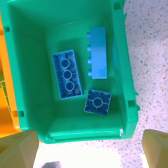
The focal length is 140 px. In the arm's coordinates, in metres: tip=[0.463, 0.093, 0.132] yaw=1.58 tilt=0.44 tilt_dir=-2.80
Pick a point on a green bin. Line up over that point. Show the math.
Green bin: at (28, 52)
Where the gripper would land: (100, 107)
Offset right in the image ≈ -0.081 m
Offset up in the image ≈ 0.070 m
Image right, in the arm's axes = (cos(yaw), sin(yaw)) = (cos(1.58), sin(1.58)) = (-0.009, 1.000)
Image up, in the arm's axes = (-sin(yaw), cos(yaw)) = (-1.000, -0.009)
Move = offset right × image right + offset up × image up = -0.081 × (-0.009, 1.000) + 0.070 × (-1.000, -0.009) = (-0.069, -0.082) m
Target = tip + move = (0.463, 0.093) + (-0.069, -0.082) = (0.394, 0.011) m
Distance to move = √((-0.069)² + (-0.082)²) = 0.107 m
Lined up before the move (within 0.02 m)? 0.107 ≥ 0.02, so no
